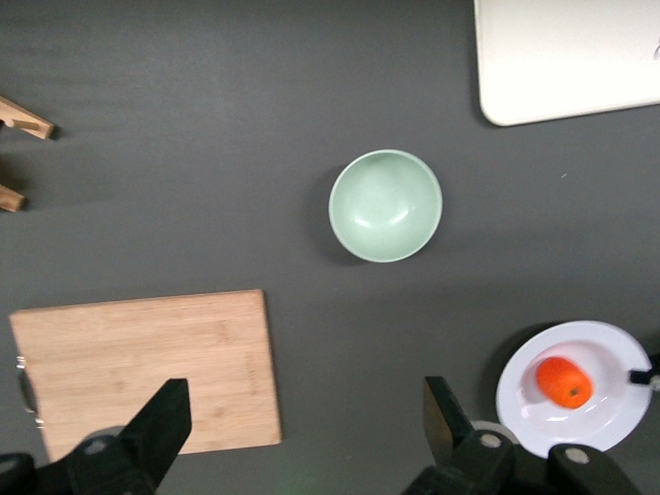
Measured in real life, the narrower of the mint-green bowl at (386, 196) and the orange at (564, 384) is the orange.
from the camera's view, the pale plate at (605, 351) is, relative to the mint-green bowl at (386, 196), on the right.
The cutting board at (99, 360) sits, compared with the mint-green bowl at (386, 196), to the left in the photo.
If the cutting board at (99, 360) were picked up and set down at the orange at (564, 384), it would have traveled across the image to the right.
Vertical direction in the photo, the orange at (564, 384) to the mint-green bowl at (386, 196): up.
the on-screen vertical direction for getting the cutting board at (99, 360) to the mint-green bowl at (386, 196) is up
